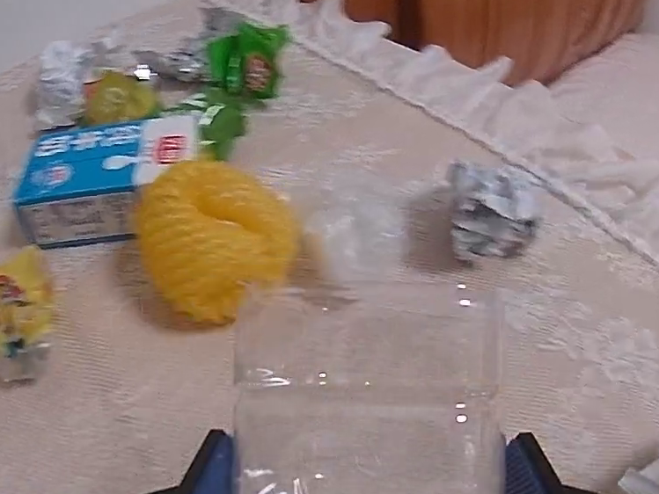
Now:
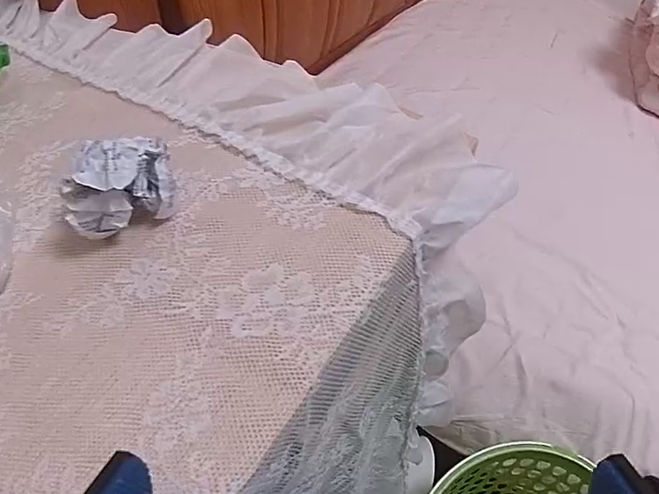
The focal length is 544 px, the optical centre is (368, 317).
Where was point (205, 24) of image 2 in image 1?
[501, 63]
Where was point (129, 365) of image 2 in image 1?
[517, 393]
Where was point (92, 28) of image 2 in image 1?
[368, 33]
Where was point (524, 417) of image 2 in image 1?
out of view
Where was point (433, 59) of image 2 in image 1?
[605, 119]
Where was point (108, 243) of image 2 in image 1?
[469, 265]
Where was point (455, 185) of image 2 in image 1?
out of view
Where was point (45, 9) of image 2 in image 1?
out of view
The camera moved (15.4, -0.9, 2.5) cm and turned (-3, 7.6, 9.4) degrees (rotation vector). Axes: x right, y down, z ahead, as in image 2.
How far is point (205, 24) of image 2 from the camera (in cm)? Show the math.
Same point in image 1: (501, 63)
Lens distortion: too large to triangulate
Depth by eye ≈ 37.8 cm
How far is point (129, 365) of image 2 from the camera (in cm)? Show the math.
Same point in image 1: (517, 393)
Lens distortion: too large to triangulate
Depth by eye ≈ 23.8 cm
